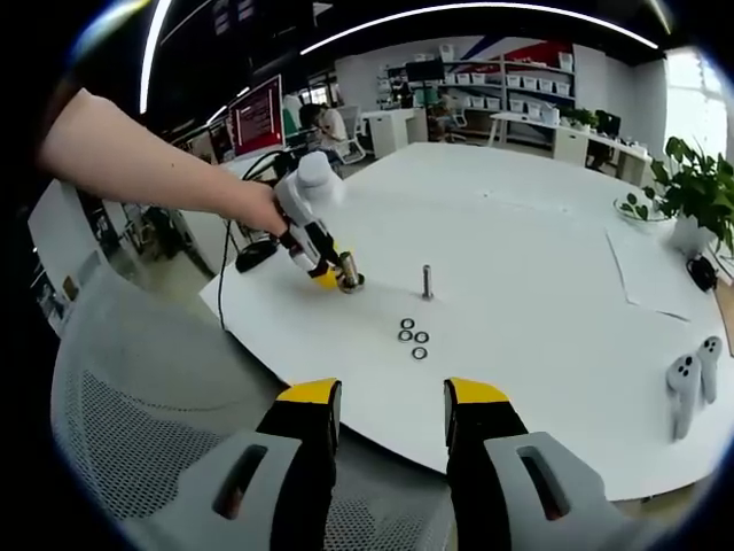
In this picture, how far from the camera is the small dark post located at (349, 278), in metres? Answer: The depth is 0.362 m.
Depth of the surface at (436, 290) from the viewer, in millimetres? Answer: Depth: 353 mm.
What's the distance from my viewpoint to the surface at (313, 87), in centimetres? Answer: 440.6 cm or so.
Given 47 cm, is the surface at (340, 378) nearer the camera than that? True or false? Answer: True.
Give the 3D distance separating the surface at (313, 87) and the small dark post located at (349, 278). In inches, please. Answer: They're about 247.1 in apart.
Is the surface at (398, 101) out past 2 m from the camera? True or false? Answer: True.
